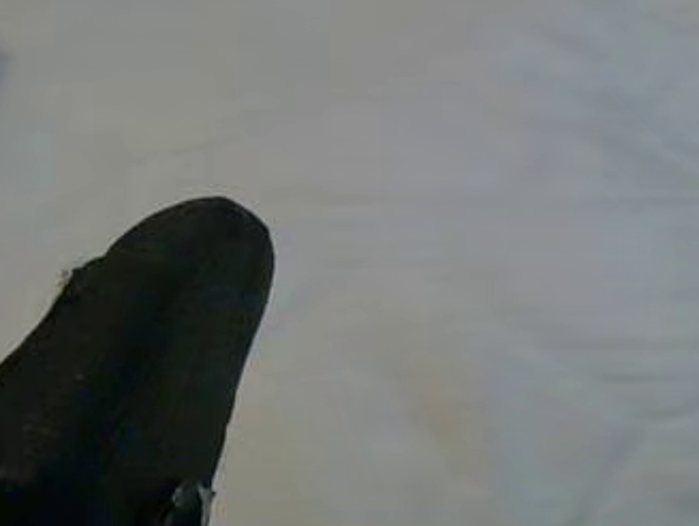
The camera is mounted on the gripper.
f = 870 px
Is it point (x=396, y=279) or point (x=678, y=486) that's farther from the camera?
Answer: point (x=396, y=279)
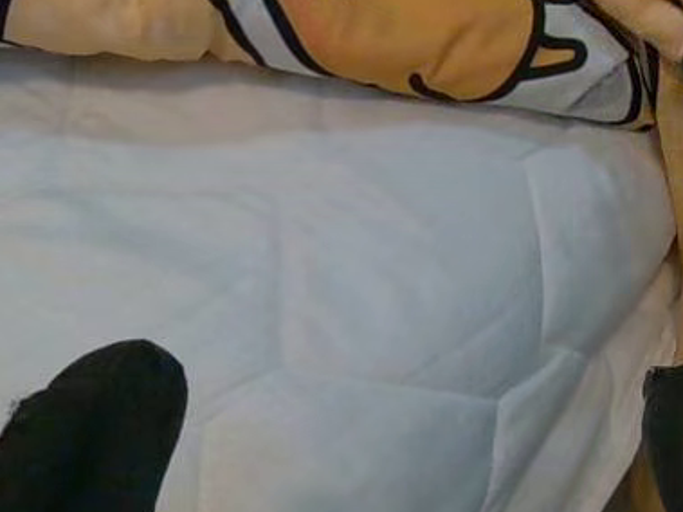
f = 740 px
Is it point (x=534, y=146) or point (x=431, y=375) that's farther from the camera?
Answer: point (x=534, y=146)
